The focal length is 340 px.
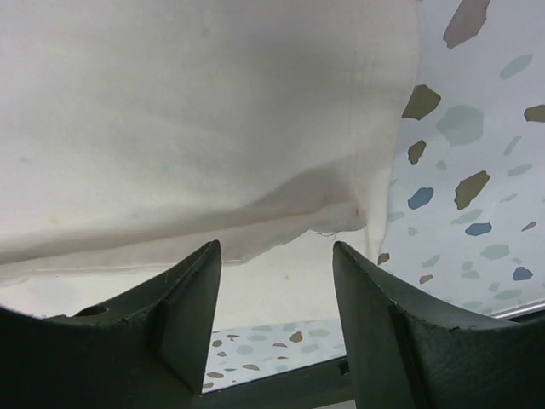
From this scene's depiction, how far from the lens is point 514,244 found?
0.691 feet

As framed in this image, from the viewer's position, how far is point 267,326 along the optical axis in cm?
26.9

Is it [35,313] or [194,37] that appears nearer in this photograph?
[194,37]

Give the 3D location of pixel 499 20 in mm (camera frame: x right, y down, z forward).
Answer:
(78, -67, 117)

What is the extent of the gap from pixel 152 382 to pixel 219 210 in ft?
0.361

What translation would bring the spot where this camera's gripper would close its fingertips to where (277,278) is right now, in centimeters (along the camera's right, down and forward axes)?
(0.0, 2.7, 6.9)

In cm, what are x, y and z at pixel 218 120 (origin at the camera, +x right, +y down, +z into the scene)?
(-2.5, -3.7, 13.9)

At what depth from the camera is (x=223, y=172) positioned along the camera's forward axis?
6.22 inches

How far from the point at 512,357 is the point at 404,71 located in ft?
0.377

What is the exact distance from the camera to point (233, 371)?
33.3 cm

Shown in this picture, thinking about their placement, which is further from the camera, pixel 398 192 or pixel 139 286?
pixel 398 192

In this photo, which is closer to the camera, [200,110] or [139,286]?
[139,286]

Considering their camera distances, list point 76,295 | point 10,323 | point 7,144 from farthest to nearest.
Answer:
point 76,295
point 7,144
point 10,323

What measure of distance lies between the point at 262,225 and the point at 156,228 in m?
0.058

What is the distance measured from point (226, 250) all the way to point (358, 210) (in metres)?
0.074

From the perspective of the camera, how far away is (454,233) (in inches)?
7.85

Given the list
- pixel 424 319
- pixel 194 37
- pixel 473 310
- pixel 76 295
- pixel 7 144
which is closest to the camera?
pixel 424 319

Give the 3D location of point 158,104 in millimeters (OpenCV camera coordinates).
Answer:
(-48, -42, 133)

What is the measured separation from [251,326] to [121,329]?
216mm

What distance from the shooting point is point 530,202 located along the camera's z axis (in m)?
0.184

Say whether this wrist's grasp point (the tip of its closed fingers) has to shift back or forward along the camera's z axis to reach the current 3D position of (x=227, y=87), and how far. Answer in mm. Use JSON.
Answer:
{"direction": "back", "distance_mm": 20}

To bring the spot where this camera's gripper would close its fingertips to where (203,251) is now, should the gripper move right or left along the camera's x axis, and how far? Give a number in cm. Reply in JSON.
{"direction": "left", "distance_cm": 2.8}

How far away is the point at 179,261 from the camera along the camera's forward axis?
0.190m

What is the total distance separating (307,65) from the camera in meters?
0.125

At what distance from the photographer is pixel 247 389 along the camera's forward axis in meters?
0.367

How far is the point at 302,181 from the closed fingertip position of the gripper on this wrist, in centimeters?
3.7
